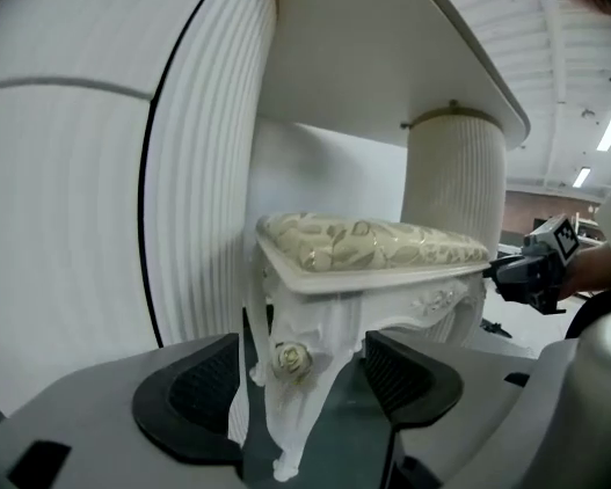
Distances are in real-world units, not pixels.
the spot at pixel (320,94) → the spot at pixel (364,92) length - 112 mm
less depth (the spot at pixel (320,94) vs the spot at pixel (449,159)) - the spot at pixel (449,159)
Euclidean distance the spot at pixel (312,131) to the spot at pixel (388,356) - 671 mm
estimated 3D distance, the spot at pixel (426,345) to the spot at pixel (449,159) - 461 mm
